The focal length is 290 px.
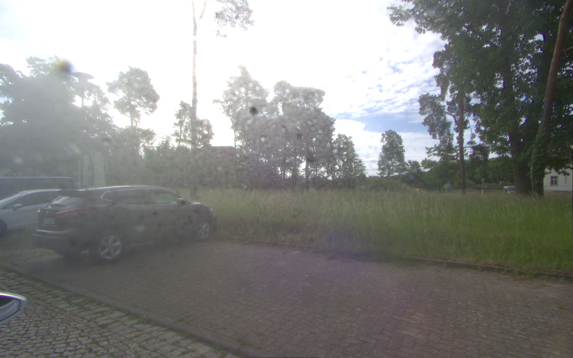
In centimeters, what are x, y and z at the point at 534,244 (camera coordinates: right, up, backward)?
(493, -115, -585)

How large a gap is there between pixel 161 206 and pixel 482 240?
7.38 meters

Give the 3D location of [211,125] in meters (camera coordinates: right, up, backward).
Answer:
(-18.14, 13.74, -70.46)

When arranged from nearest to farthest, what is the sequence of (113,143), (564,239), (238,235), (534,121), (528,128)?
1. (564,239)
2. (238,235)
3. (528,128)
4. (534,121)
5. (113,143)

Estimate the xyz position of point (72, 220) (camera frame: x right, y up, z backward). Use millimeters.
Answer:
(-4146, -662, -5656)

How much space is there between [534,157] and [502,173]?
13.9ft

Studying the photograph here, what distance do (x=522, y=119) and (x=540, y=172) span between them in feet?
17.8

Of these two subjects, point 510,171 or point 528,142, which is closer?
point 528,142

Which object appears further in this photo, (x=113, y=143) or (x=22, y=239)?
(x=113, y=143)

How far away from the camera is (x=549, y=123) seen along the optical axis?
62.0ft

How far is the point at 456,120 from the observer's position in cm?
3929

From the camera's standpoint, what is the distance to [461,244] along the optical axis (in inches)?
257

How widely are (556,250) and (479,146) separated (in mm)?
36603

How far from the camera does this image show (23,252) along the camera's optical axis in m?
7.18

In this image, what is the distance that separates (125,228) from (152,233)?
0.67m

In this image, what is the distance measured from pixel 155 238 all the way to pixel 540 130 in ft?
78.5

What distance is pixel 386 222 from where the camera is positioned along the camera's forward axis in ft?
24.0

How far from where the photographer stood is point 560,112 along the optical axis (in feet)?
71.5

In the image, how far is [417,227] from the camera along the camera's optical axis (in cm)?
690

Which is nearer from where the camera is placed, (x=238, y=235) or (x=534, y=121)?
(x=238, y=235)

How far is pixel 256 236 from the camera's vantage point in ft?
27.0

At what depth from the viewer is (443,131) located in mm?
41895

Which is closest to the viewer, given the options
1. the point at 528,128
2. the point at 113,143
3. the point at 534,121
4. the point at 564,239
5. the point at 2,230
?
the point at 564,239
